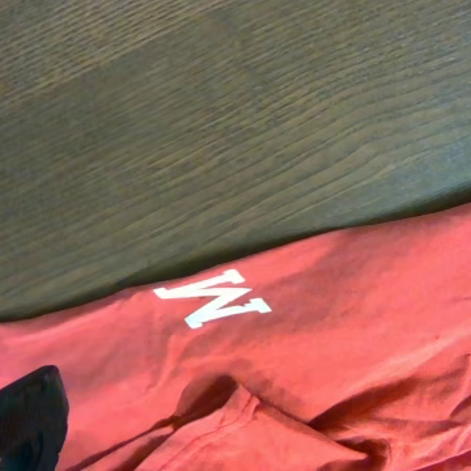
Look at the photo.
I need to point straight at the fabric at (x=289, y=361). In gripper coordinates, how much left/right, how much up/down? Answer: right by 0.8cm, down by 7.6cm
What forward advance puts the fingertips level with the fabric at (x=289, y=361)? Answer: 9.0cm
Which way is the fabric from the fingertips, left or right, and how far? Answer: right by 0.8cm
